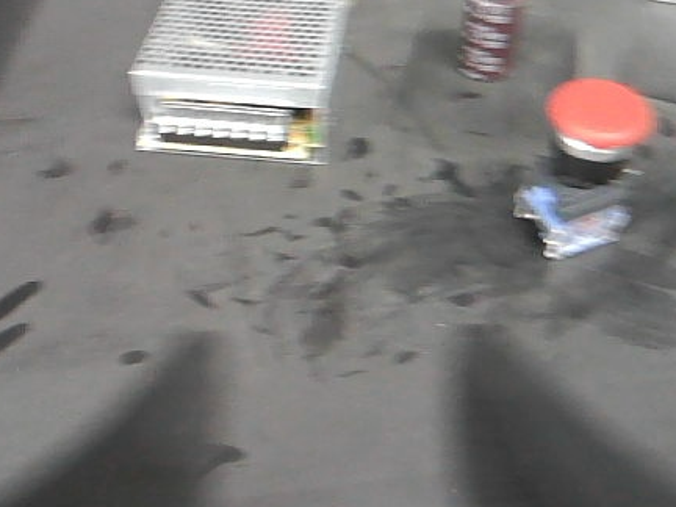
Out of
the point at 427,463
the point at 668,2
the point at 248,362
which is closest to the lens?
the point at 427,463

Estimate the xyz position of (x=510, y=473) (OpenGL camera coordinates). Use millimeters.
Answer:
(18, -23, -85)

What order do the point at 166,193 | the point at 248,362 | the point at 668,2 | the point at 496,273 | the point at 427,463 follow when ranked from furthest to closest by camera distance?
the point at 668,2
the point at 166,193
the point at 496,273
the point at 248,362
the point at 427,463

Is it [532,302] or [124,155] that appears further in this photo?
[124,155]

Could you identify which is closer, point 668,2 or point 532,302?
point 532,302

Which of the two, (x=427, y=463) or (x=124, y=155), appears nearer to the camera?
(x=427, y=463)

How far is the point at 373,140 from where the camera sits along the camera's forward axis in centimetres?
40.8

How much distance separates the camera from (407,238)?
36.5 centimetres

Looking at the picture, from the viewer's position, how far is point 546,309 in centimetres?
34.0

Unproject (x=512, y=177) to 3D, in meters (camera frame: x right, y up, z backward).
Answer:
(0.088, 0.038, -0.389)

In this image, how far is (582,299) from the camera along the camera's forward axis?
34.2 centimetres

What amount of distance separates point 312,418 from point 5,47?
1.022 ft

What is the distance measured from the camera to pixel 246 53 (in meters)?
0.394

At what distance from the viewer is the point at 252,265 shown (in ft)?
1.170

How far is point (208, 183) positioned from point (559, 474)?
1.070ft

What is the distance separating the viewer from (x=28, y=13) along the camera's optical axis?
48.7 cm

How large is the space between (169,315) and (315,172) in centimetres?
10.6

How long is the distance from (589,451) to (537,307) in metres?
0.261

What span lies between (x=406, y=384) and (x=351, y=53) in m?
0.221

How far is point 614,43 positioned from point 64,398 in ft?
1.178

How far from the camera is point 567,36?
0.463m

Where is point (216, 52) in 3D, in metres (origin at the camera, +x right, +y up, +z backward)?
(-0.063, 0.104, -0.393)

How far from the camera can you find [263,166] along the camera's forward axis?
39.6cm
